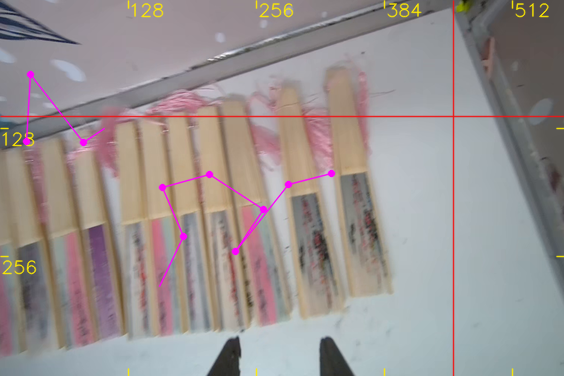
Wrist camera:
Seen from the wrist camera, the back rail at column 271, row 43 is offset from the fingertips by 1.0 cm to the left.
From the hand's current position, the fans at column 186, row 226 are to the left.
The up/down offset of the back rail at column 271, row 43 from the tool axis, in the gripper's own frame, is 11.7 cm up.
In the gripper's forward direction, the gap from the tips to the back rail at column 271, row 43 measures 27.5 cm.
